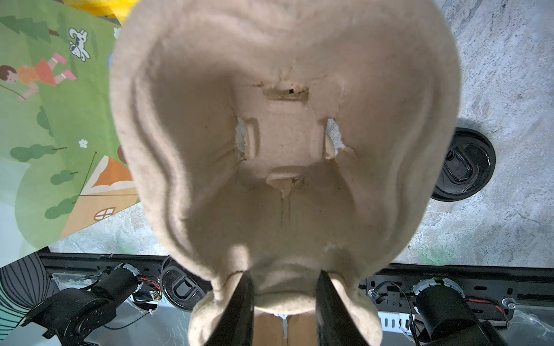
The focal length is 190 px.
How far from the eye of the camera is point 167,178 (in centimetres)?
7.0

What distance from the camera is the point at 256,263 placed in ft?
0.293

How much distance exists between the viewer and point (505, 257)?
0.905ft

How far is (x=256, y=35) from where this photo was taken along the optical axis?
0.053 meters

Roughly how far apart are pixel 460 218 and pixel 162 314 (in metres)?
0.635

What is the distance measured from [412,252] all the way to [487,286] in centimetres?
10.4

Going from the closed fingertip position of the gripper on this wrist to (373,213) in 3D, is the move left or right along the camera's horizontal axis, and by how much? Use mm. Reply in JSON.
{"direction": "right", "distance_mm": 38}

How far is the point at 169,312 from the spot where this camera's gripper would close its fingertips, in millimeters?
530

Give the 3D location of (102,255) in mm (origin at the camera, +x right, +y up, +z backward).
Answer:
(-437, -191, -467)

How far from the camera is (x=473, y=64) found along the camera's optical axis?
0.752ft

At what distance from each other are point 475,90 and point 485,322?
28.9 cm

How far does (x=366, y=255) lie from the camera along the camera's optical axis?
8.4 cm

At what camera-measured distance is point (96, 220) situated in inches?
9.08

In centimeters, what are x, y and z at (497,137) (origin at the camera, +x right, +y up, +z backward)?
(26.4, 3.9, -24.2)

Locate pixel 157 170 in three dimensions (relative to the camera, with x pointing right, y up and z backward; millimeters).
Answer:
(-44, 0, -67)

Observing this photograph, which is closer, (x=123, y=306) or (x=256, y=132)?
(x=256, y=132)

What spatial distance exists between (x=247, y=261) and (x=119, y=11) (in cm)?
29.6

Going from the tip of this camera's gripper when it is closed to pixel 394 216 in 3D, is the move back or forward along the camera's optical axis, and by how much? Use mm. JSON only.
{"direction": "back", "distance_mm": 19}

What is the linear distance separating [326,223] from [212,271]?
0.057m

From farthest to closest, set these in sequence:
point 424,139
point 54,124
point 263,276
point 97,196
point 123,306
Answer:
point 123,306 → point 97,196 → point 54,124 → point 263,276 → point 424,139

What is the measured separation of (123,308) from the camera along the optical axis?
0.502 m

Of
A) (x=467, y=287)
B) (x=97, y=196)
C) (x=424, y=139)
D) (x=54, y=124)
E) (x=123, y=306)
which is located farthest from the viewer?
(x=123, y=306)

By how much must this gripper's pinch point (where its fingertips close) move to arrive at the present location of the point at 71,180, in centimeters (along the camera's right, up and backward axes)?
(-22.0, 4.1, -10.7)

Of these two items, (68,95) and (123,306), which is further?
(123,306)

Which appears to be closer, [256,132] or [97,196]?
[256,132]

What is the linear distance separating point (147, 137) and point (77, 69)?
0.227 metres

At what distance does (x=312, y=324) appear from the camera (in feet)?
0.217
